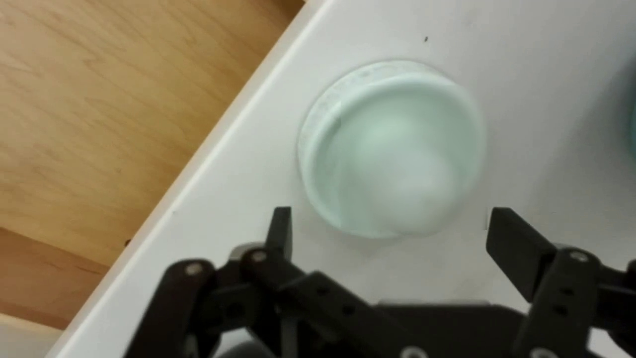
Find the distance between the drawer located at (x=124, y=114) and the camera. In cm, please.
33.8 centimeters

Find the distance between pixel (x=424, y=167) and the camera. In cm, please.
22.5 centimeters

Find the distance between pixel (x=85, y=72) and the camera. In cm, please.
31.4 centimeters

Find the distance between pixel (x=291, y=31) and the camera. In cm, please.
19.6 centimeters

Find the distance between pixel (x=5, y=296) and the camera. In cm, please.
33.1 centimeters

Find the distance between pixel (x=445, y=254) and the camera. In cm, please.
27.9 centimeters

